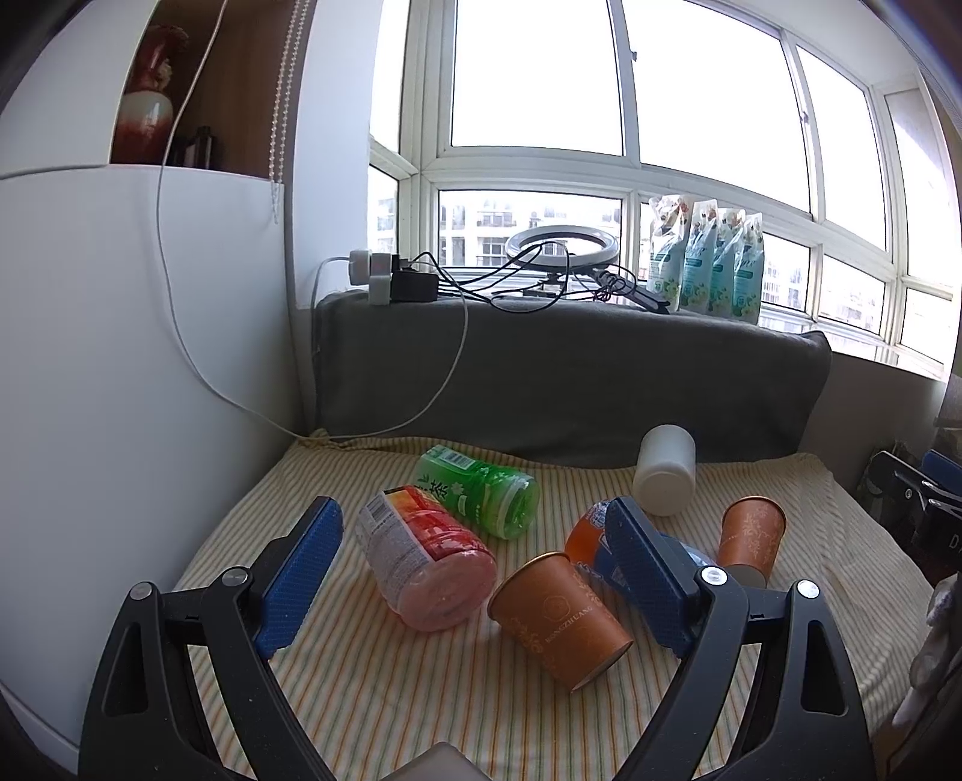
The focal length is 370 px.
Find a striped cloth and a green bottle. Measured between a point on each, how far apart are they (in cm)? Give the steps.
Striped cloth: at (376, 692), depth ≈ 18.0 cm
Green bottle: at (489, 497), depth ≈ 31.8 cm
Offset in the image plane ≈ 13.1 cm
Depth offset = 31.8 - 18.0 = 13.8 cm
Distance = sqrt(offset in the image plane^2 + depth offset^2) = sqrt(13.1^2 + 13.8^2) = 19.0 cm
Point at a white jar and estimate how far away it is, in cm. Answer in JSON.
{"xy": [662, 486], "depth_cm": 33.8}
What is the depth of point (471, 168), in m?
1.041
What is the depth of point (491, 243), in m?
1.183
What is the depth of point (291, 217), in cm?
45.5
